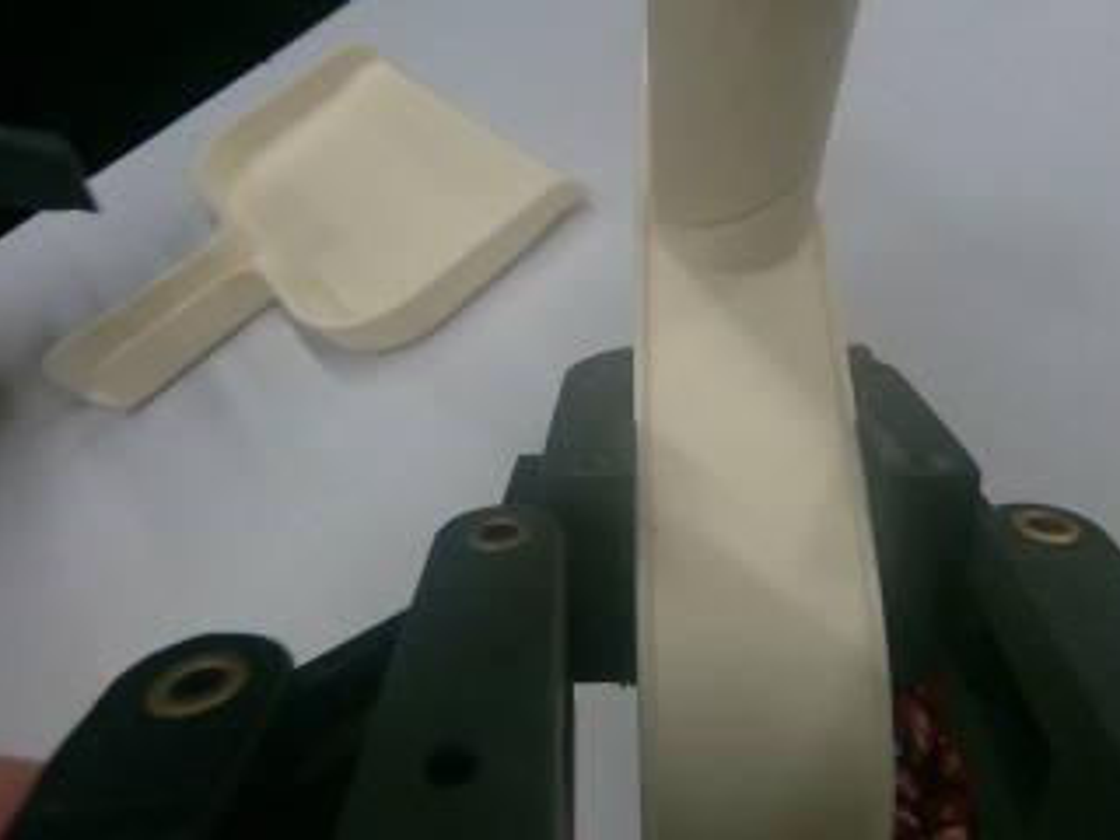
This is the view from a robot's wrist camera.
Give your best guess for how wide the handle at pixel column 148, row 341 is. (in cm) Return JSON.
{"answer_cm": 3.1}
